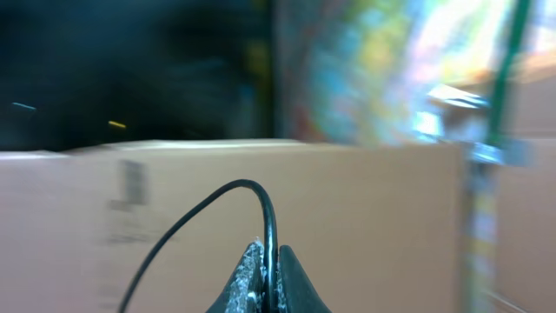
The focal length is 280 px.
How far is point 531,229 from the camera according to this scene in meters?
0.378

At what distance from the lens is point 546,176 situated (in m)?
0.359

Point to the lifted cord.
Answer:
(271, 230)

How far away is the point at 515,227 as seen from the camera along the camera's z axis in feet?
1.277

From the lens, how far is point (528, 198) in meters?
0.377

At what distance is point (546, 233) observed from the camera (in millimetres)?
366

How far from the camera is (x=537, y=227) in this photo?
0.372m
